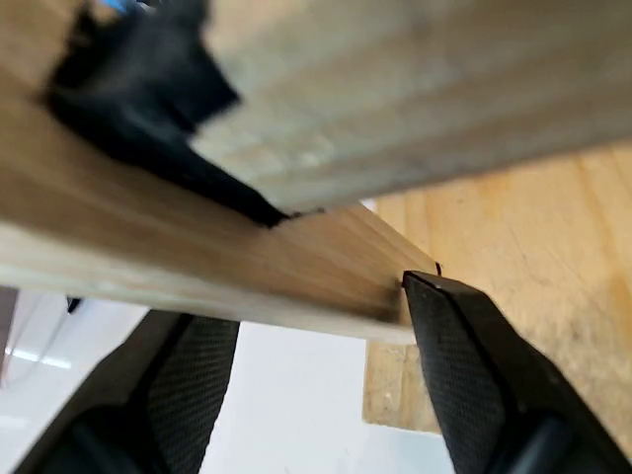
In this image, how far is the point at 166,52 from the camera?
35 mm

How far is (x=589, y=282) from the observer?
0.419 feet

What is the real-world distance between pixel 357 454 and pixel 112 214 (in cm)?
15.5

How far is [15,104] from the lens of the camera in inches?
1.36

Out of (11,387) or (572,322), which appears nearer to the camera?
(572,322)

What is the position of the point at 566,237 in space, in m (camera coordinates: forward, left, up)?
(0.138, -0.112, 0.010)

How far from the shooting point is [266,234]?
0.199ft

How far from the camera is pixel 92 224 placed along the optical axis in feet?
0.136

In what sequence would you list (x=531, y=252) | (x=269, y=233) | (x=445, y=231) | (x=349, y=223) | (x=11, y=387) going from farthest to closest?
(x=11, y=387), (x=445, y=231), (x=531, y=252), (x=349, y=223), (x=269, y=233)

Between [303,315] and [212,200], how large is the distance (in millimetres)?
35

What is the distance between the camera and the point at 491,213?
0.162 m

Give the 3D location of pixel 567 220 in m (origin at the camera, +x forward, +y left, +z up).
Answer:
(0.140, -0.115, 0.018)

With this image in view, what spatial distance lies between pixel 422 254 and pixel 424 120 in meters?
0.089

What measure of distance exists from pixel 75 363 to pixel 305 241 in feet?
1.483

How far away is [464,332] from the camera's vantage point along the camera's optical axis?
6.1 centimetres

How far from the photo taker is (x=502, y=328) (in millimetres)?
61

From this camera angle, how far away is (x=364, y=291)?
8.5 cm

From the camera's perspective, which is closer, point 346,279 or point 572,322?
point 346,279

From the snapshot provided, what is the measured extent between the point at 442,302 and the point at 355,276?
2.4 centimetres

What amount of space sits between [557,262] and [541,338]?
3.6 cm

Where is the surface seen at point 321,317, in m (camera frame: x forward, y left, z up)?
(0.075, 0.000, -0.015)

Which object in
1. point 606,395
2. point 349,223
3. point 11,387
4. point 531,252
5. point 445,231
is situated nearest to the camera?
point 349,223

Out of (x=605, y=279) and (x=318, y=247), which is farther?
(x=605, y=279)
